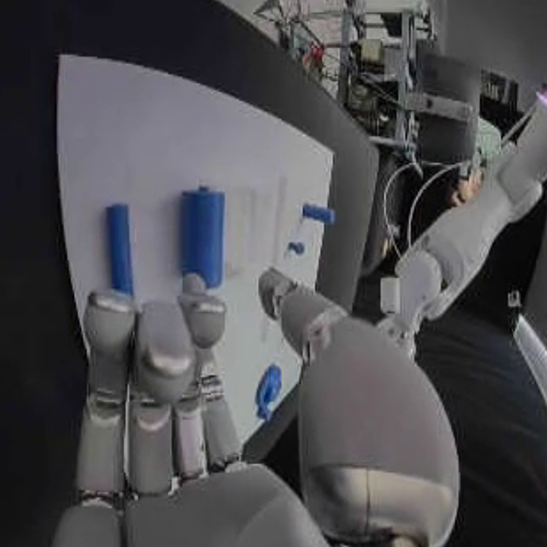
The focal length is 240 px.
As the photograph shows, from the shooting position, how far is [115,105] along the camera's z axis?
11.8 cm

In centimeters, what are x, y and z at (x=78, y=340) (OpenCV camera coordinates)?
(-13.0, 3.1, 12.3)

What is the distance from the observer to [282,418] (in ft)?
1.648

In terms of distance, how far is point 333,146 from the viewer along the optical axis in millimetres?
398

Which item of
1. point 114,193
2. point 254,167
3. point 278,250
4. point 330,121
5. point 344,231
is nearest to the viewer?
point 114,193

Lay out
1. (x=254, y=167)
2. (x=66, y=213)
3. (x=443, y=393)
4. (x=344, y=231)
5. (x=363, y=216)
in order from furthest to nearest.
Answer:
(x=443, y=393) → (x=363, y=216) → (x=344, y=231) → (x=254, y=167) → (x=66, y=213)

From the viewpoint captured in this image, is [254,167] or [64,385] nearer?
[64,385]

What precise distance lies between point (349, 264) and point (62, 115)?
645mm

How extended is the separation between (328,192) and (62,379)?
0.410 metres

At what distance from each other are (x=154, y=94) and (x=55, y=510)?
27.8 centimetres

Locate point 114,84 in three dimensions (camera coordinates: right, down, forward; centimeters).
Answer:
(-9.2, -9.9, 11.3)

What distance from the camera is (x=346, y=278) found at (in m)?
0.653

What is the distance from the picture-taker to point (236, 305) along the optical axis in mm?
261

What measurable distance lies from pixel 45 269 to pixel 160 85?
12.2 cm

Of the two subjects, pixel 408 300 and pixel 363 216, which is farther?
pixel 363 216

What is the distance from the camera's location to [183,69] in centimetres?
15.2

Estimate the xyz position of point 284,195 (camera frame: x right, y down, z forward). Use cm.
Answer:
(1.4, -7.6, 29.2)

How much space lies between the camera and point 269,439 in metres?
0.471

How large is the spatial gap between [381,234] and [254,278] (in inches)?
57.19

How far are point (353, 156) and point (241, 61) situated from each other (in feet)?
1.176

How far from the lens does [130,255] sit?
130 mm

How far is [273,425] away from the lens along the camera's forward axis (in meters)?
0.465

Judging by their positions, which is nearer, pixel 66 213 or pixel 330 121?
pixel 66 213
